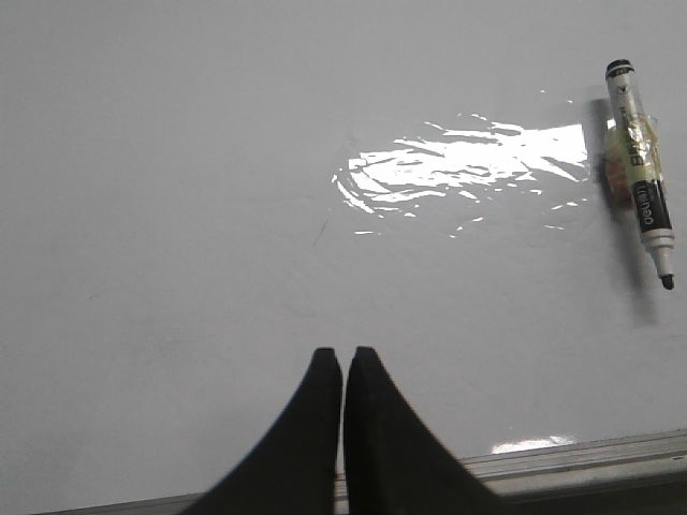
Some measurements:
Which side of the fingers is the marker at [642, 171] on, and how far over?
A: left by 15.5 cm
B: right by 15.5 cm
B: right by 15.5 cm

if the hand moves 8 cm straight ahead, does it still fall short of the marker at [642, 171]
A: No
B: Yes
B: Yes

Where is the marker at [642, 171] vertically relative to where my hand is pointing, in the wrist camera image in centimetres?
Up by 0.7 cm

